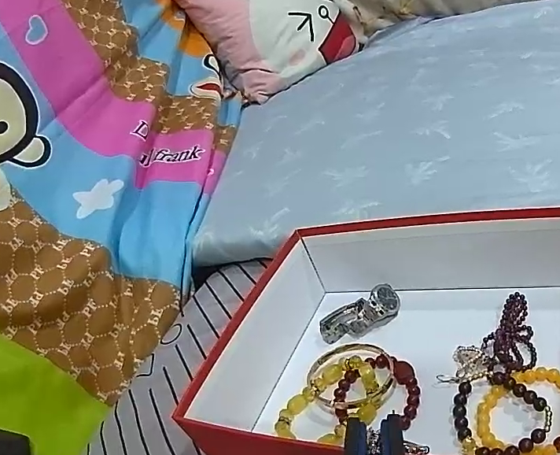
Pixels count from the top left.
Q1. Is the surface at (127, 123) further back in the scene than the surface at (348, 285)?
A1. yes

Q2. Is the surface at (392, 378) further back in the scene than the surface at (329, 261)?
A2. no

Q3. Is the surface at (260, 394) further back in the scene than the surface at (274, 123)?
A3. no

Q4. i need the depth for the surface at (388, 240)
I need it in m.
A4. Estimated at 0.347m.

Q5. Measure the straight-line distance from the surface at (260, 394) to the surface at (329, 261). I need it in m.
A5. Estimated: 0.120m.

